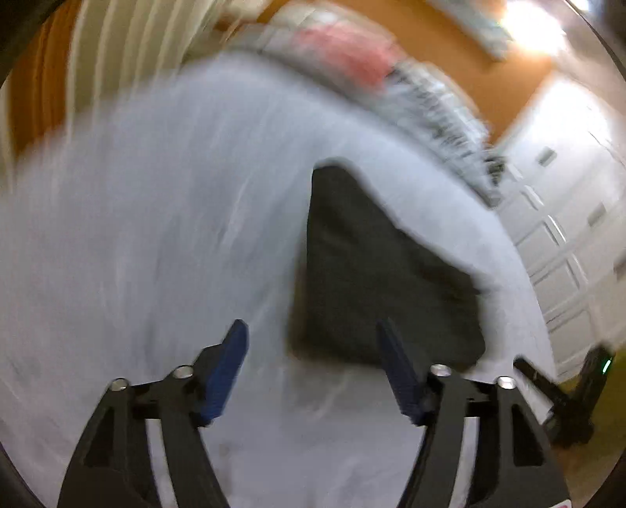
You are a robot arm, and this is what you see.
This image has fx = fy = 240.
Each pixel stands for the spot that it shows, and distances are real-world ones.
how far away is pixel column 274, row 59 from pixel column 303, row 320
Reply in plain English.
Straight-line distance, pixel column 303, row 320 to pixel column 274, row 59: 1.071 m.
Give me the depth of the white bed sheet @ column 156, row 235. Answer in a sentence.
The z-distance from the camera to the white bed sheet @ column 156, row 235 is 0.212 m.
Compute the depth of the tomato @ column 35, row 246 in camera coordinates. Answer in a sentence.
I can't spot any tomato.
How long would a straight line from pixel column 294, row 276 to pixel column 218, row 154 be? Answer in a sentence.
In the real scene, pixel column 294, row 276 and pixel column 218, row 154 are separated by 0.246 m, point to point.
